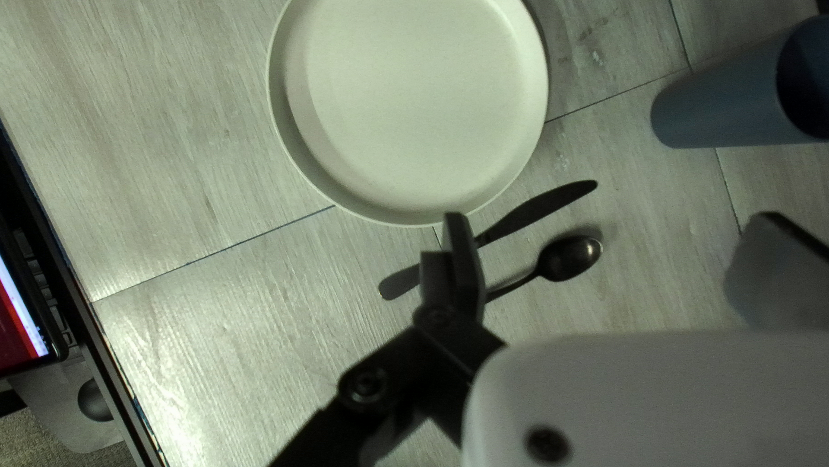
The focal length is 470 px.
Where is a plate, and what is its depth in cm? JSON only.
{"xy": [414, 103], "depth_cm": 43.6}
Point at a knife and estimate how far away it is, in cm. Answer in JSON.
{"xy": [518, 216], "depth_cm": 45.8}
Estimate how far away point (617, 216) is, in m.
0.476
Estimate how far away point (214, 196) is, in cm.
41.7
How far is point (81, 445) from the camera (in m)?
0.439
